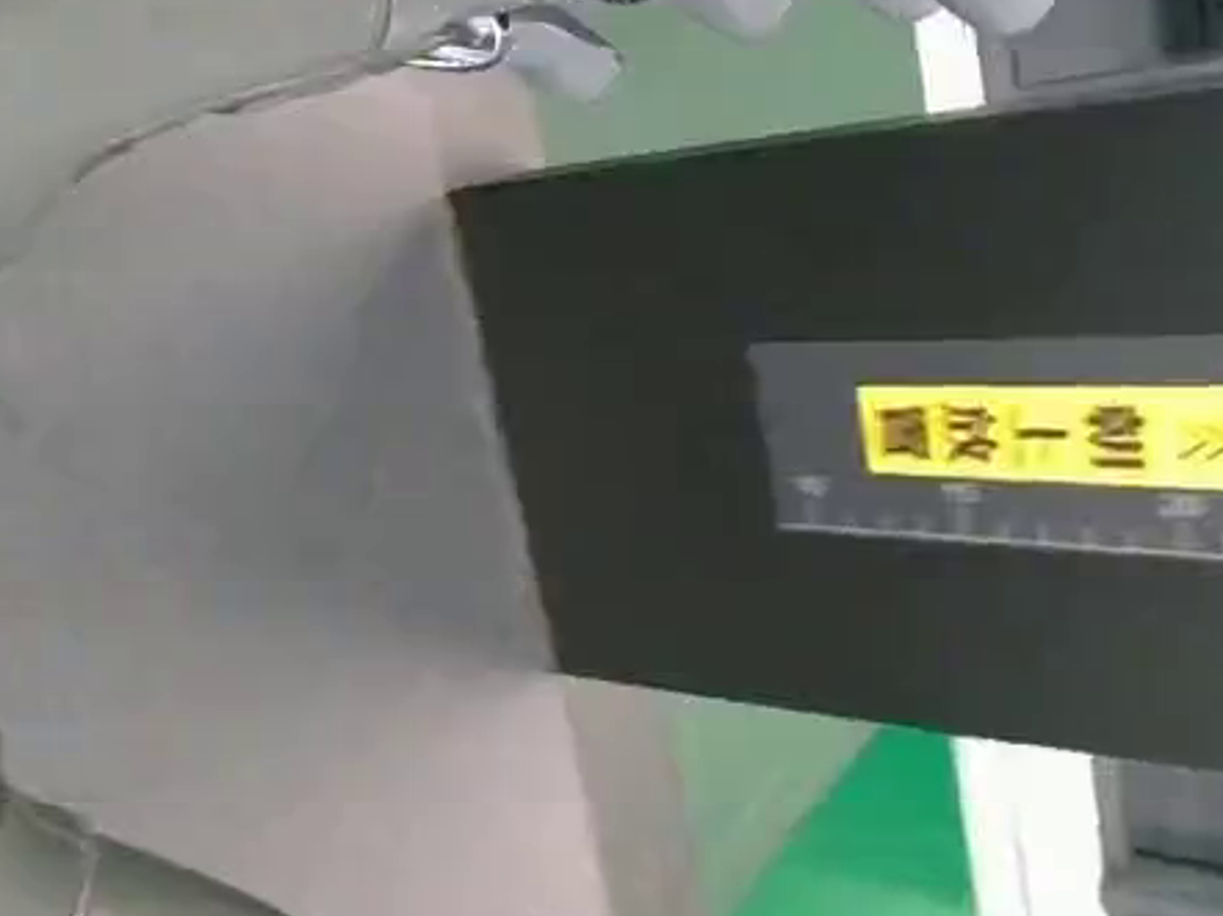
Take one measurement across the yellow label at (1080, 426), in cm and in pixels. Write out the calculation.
Physical span ≈ 2.1 cm
Edges: (1080, 386), (1080, 485)
Span in pixels = 485 - 386 = 99 px
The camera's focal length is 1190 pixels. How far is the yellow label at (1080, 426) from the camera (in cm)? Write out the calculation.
Depth = focal length × physical span / span in pixels = 1190 × 2.1 / 99 = 25.2 cm
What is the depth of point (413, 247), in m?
0.315
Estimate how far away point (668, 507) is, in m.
0.310
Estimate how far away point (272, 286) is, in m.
0.278
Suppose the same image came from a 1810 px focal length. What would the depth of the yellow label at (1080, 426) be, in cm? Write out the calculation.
Depth = focal length × physical span / span in pixels = 1810 × 2.1 / 99 = 38.4 cm
